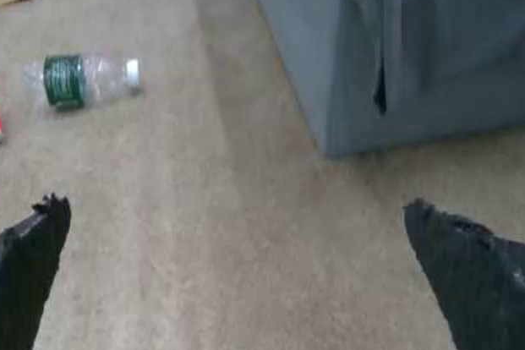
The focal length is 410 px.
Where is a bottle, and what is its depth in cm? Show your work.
Location: (73, 80)
Endpoints: (31, 83), (140, 78)
Size in the image = sqrt((140 - 31)**2 + (83 - 78)**2) = 109 px
True size ~ 17.1 cm
Distance = focal length * true size / size in the image = 410 * 17.1 / 109 = 64.3 cm
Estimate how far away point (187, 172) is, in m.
0.569
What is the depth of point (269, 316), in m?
0.431
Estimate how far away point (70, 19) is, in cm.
87.4
